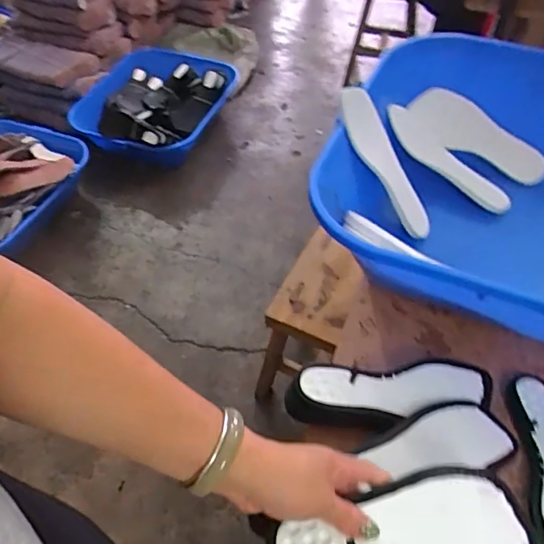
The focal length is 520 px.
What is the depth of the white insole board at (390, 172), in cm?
75.4
